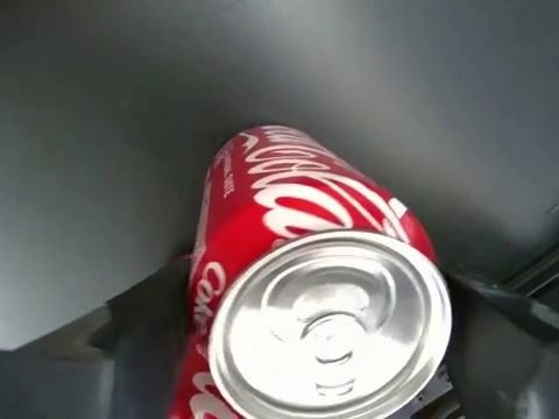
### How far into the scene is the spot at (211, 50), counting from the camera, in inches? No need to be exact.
7 inches

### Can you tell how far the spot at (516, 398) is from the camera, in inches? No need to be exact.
3 inches

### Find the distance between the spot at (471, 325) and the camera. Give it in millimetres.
81 millimetres

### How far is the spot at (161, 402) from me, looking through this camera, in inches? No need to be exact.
3 inches

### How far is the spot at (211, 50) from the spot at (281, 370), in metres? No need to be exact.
0.14 metres

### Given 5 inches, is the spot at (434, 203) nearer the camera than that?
no

